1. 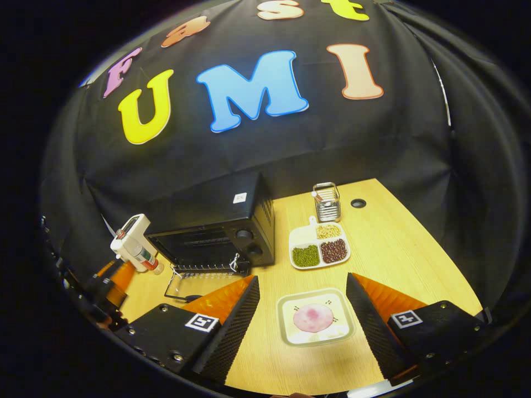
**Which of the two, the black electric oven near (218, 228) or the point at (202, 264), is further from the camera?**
The point at (202, 264)

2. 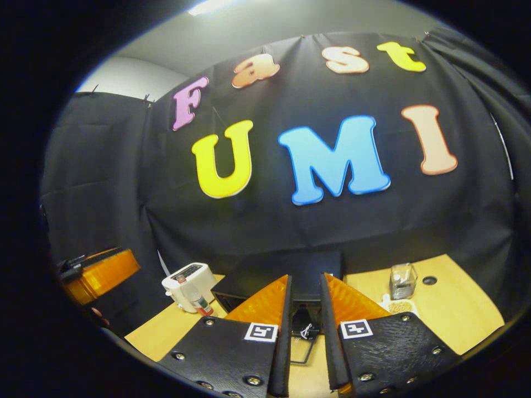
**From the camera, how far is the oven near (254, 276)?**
Roughly 45.1 centimeters

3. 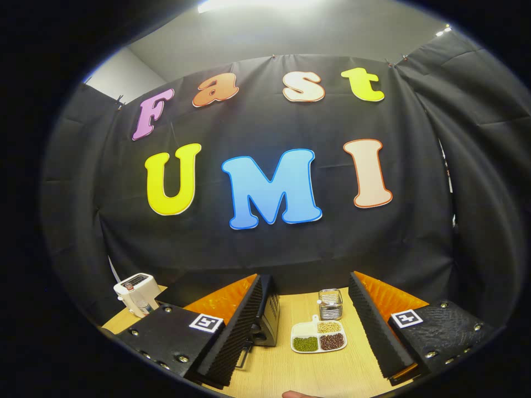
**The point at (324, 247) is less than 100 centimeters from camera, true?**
Yes

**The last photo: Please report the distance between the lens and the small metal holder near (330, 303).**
Roughly 44.7 centimeters

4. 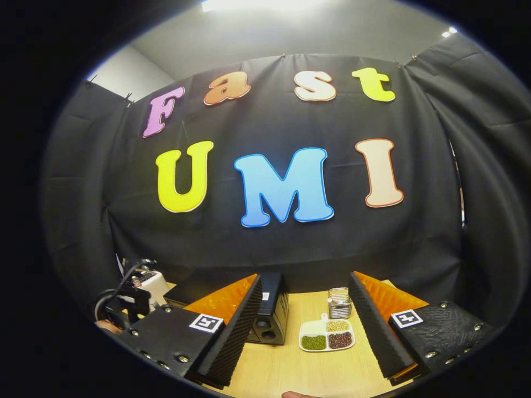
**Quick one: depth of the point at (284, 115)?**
Roughly 60.9 centimeters

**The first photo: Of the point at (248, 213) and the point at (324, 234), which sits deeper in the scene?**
The point at (324, 234)

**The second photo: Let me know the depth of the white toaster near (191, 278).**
Roughly 57.4 centimeters

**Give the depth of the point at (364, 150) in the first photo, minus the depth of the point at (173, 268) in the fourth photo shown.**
-15.4 centimeters

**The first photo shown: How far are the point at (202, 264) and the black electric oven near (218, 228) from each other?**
Roughly 17.4 centimeters

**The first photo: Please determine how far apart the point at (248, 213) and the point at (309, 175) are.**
Roughly 36.0 centimeters

